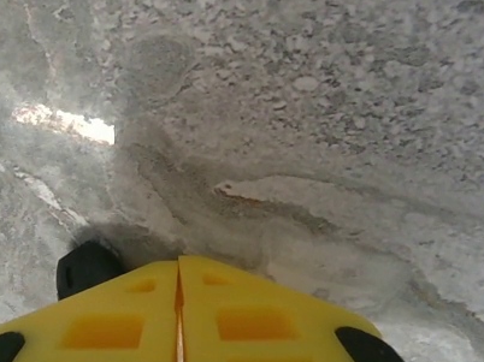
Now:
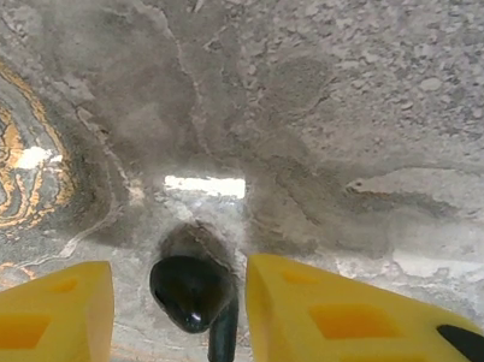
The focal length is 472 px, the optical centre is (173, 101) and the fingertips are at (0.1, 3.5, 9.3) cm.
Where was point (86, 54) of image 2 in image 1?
out of view
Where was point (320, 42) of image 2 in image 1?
[180, 22]
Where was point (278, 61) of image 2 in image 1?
[134, 39]
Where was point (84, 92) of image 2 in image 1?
out of view
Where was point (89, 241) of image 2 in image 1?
out of view
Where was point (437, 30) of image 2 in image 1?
[313, 21]
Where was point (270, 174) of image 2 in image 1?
[131, 164]
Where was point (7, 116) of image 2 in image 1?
out of view
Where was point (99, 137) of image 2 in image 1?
out of view
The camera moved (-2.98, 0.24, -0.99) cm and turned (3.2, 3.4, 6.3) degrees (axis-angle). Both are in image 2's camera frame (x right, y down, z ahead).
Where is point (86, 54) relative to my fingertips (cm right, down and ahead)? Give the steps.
Match in image 1: out of view, so can't triangulate
Depth ≈ 8.6 cm
Right of the camera = (x - centre x) × depth / focal length = (86 - 173) × 8.6 / 472 = -1.6 cm
Down from the camera = (y - centre y) × depth / focal length = (54 - 101) × 8.6 / 472 = -0.9 cm
Offset = (right, down, depth) - fingertips = (-1.6, -0.9, 8.6) - (0.1, 3.5, 9.3) = (-1.7, -4.4, -0.7) cm
Would the fingertips close on that exact spot? no
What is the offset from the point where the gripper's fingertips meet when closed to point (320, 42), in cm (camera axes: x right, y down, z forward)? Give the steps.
Match in image 1: (180, 22)
Lens distortion: small
With the camera's turn undone = (180, 22) rotated by (-3.2, -3.4, -6.3) degrees = (145, 50)
Disparity in x = 145 - 320 = -175 px
Pixels from centre = 145 - 173 = -28 px
Depth = (focal length × move right - pixels from centre × move ahead) / disparity = (472 × (-2.98) - (-28) × (-0.99)) / (-175) = (-1406.56 - 27.72) / (-175) = -1434.28 / (-175) = 8.2 cm
Right of the camera = (x - centre x) × depth / focal length = (320 - 173) × 8.2 / 472 = 2.6 cm
Down from the camera = (y - centre y) × depth / focal length = (42 - 101) × 8.2 / 472 = -1.0 cm
Offset = (right, down, depth) - fingertips = (2.6, -1.0, 8.2) - (0.1, 3.5, 9.3) = (2.5, -4.5, -1.1) cm
Would the fingertips close on that exact spot? no
